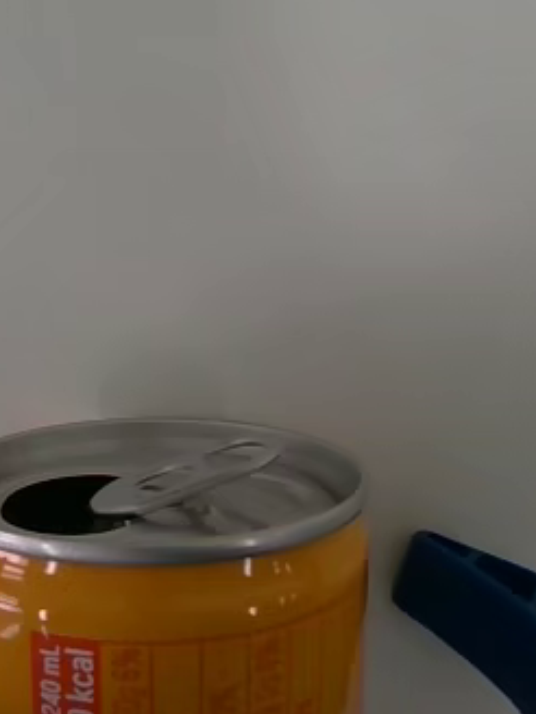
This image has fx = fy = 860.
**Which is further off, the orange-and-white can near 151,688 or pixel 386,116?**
pixel 386,116

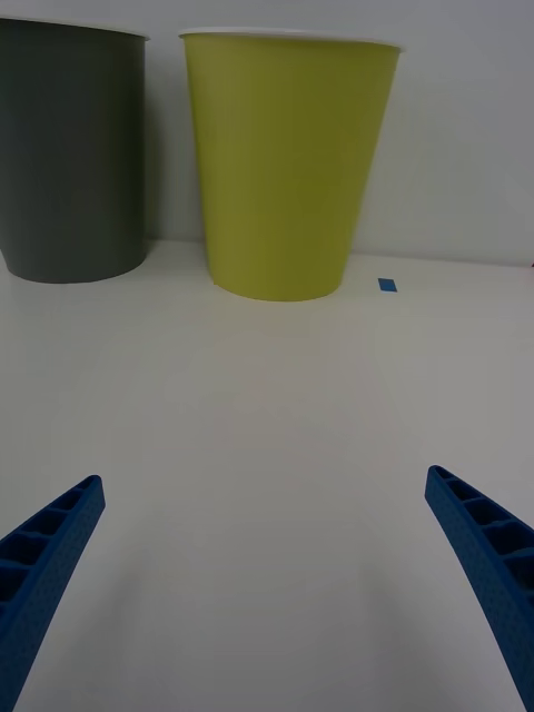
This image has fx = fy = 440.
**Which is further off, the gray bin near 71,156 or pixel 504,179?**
pixel 504,179

